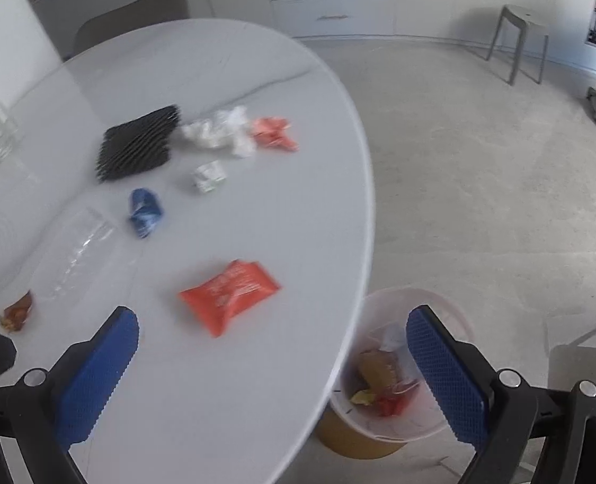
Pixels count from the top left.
Comparing how far the orange foil packet at x=230, y=296 and point x=415, y=63 are from the camera, the nearer is the orange foil packet at x=230, y=296.
How much farther point x=526, y=202 is than point x=359, y=170 from the camera: 786 mm.
The depth of point x=446, y=275 is 1056 mm.
In camera coordinates, point x=447, y=57 has a depth of 1678 mm.
